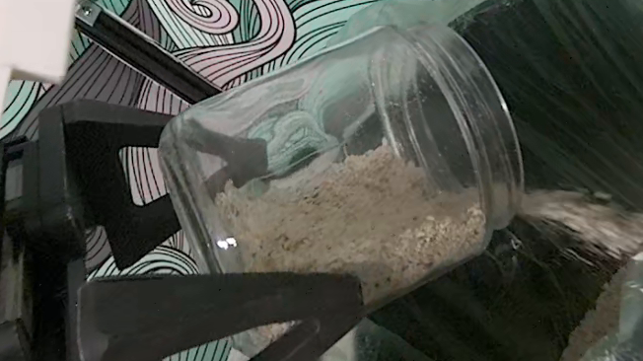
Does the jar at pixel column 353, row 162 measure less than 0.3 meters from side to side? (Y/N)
Y
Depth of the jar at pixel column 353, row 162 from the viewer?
~216 millimeters
